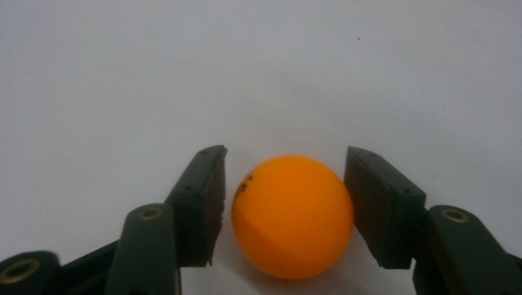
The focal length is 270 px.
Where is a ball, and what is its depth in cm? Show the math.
Position in the image: (291, 215)
Edge pixels: (292, 155), (292, 279)
Apparent size = 279 - 155 = 124 px
Real size ≈ 3.7 cm
Distance from the camera = focal length * real size / apparent size = 270 * 3.7 / 124 = 8.1 cm
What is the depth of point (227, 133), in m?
0.14
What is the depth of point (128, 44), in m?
0.17
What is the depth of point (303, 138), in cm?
13.5
